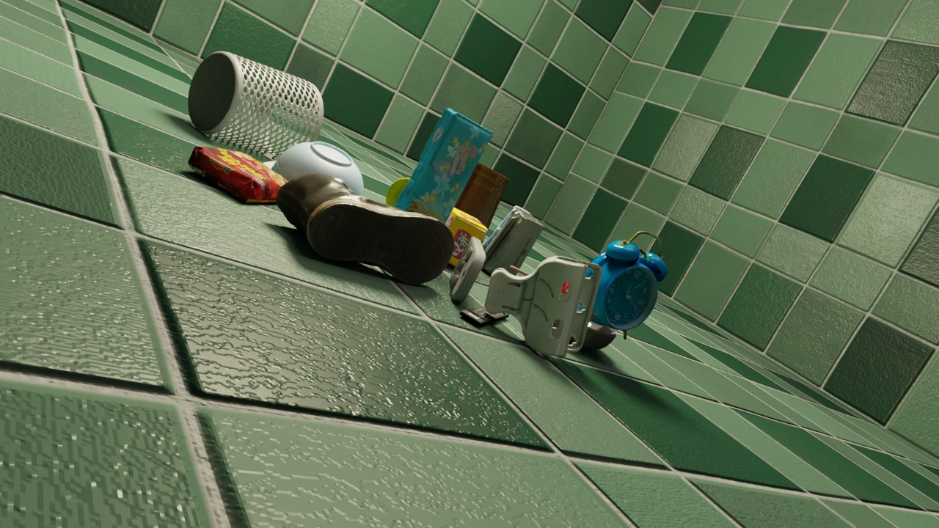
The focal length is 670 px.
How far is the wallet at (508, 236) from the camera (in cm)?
126.8
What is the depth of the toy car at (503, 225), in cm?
137.5
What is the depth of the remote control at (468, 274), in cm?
95.2
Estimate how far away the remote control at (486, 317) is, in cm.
89.7
